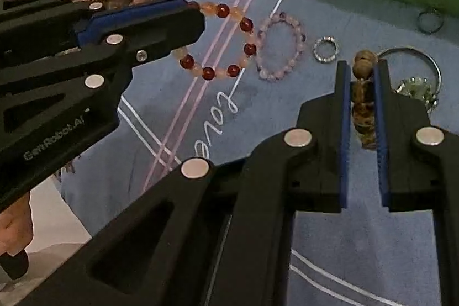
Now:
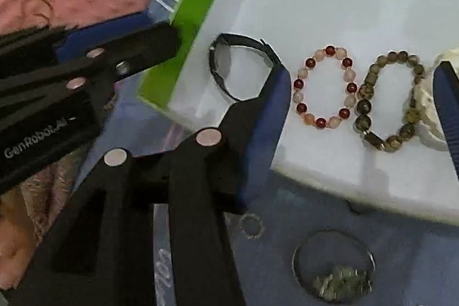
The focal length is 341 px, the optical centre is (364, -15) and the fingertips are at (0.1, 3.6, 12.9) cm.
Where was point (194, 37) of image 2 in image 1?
out of view
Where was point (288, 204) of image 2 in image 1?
[364, 26]
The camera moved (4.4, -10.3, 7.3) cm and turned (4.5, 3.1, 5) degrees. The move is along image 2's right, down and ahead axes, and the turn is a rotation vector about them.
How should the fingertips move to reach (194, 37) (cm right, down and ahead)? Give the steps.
In image 1: out of view, so can't triangulate
Depth by eye ~ 25.0 cm
Right of the camera ~ -13.8 cm
Down from the camera ~ 4.2 cm
Offset = (right, down, depth) - fingertips = (-13.8, 4.2, 25.0) - (0.1, 3.6, 12.9) = (-13.9, 0.6, 12.1) cm
If I closed now, would that point be between the fingertips? no
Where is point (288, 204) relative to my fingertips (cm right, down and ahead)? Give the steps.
In image 1: (364, 26)
Lens distortion: too large to triangulate
Depth by eye ~ 20.8 cm
Right of the camera ~ -5.6 cm
Down from the camera ~ 16.1 cm
Offset = (right, down, depth) - fingertips = (-5.6, 16.1, 20.8) - (0.1, 3.6, 12.9) = (-5.7, 12.5, 7.9) cm
If I closed now, would that point be between the fingertips? no
